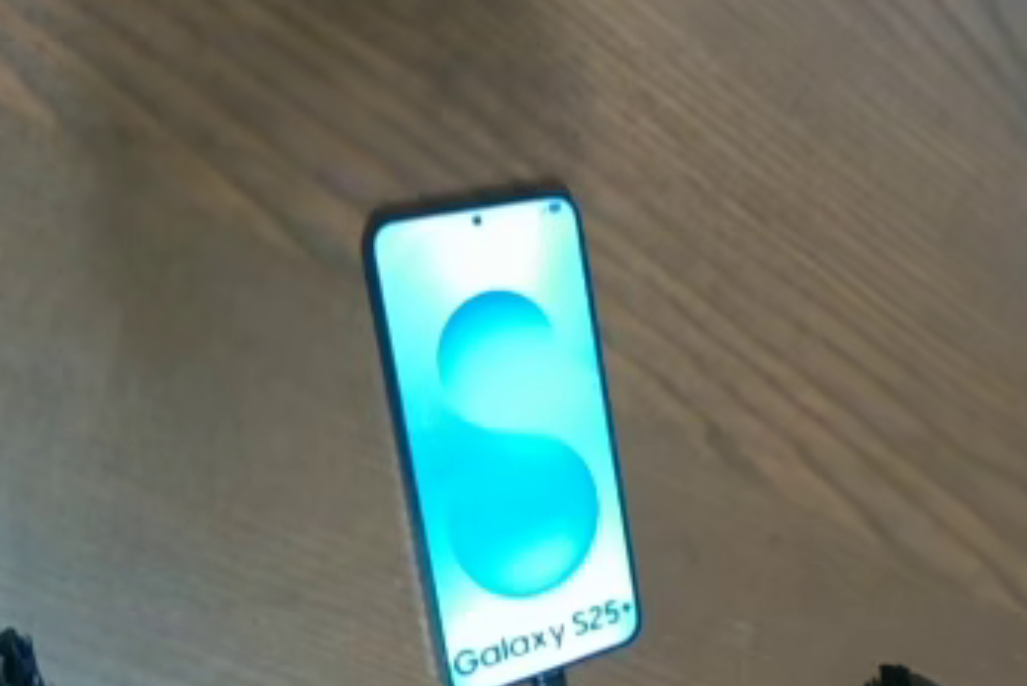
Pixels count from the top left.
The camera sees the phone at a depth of 30.5 cm.
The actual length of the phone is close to 15.7 cm.
